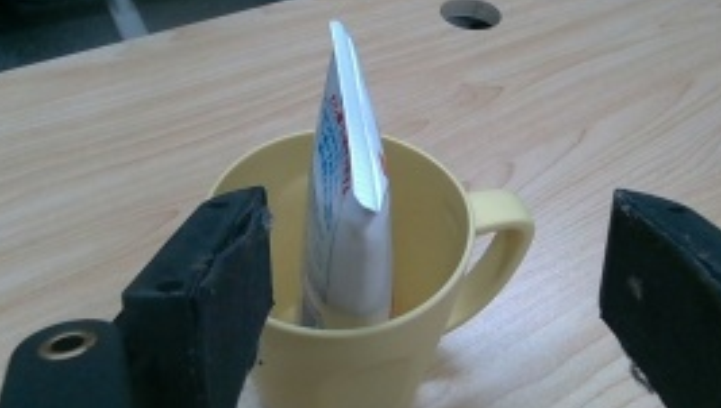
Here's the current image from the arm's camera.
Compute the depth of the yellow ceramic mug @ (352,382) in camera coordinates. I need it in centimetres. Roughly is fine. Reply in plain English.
19 cm from the camera.
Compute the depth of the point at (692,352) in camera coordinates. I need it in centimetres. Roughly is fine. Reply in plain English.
8 cm from the camera.
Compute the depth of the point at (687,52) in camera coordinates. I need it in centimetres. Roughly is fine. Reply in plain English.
45 cm from the camera.
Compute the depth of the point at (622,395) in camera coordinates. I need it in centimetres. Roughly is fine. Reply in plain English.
26 cm from the camera.
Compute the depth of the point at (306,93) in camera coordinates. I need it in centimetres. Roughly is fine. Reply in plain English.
39 cm from the camera.
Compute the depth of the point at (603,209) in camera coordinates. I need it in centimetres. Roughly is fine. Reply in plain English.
33 cm from the camera.
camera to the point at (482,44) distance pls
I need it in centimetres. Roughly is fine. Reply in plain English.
I'd estimate 44 cm.
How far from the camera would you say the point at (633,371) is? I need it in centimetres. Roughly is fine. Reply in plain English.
Somewhere near 26 cm.
